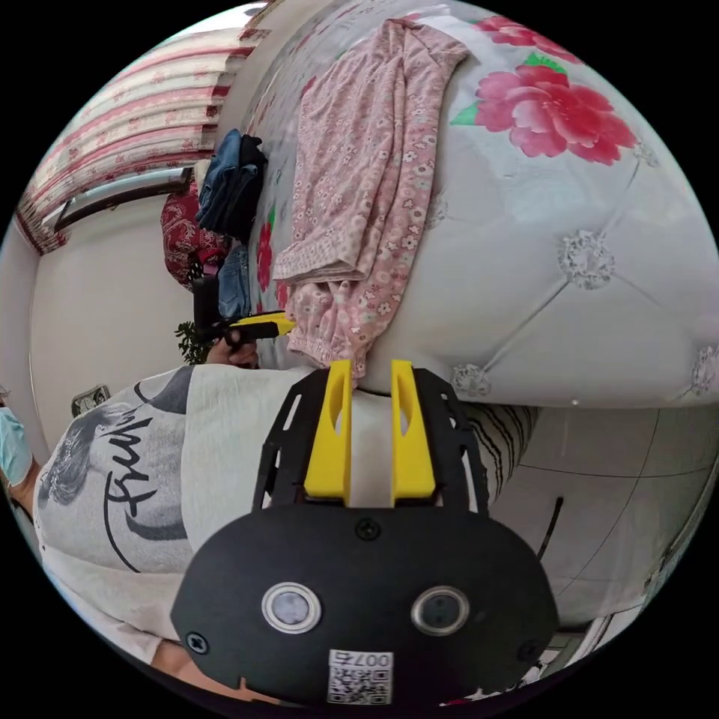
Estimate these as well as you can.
Please tell me the depth of point (409, 521) as seen from the camera. A rough figure will do.
0.05 metres

How far back from the lens is point (312, 526)? A rough figure will do.
0.04 metres

